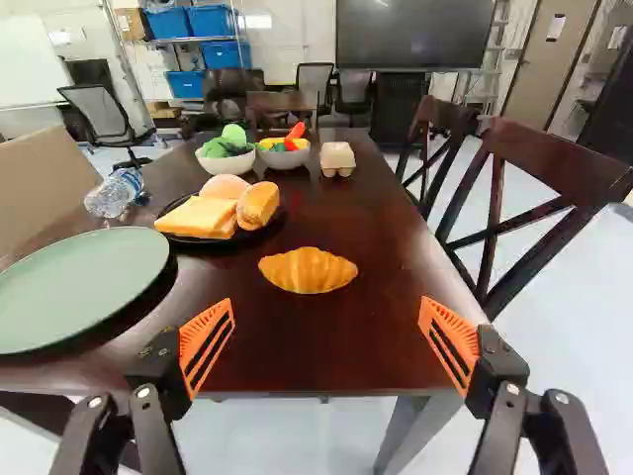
For the golden croissant, the width is 6.5 cm.
The actual length of the golden croissant is close to 13.9 cm.
The green plate near <71, 284> and the golden croissant near <307, 269> are 35.0 cm apart.
Measured from the camera, the golden croissant is 31.8 cm away.
